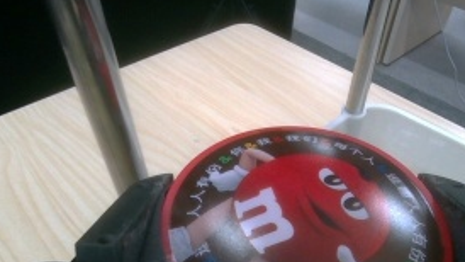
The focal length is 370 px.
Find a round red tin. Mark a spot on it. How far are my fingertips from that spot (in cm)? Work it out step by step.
Where the fingertips would meet: at (290, 193), depth ≈ 11.2 cm
Round red tin: at (301, 244), depth ≈ 7.7 cm
Forward = object depth − fingertip depth = 7.7 − 11.2 = -3.5 cm
Right of the fingertips ≈ 0.0 cm
Down from the fingertips ≈ 0.8 cm
Total distance = √(forward² + right² + down²) = √((-3.5)² + 0.0² + 0.8²) = 3.6 cm
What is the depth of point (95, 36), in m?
0.091
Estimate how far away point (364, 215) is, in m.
0.083
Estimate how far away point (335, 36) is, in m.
1.815
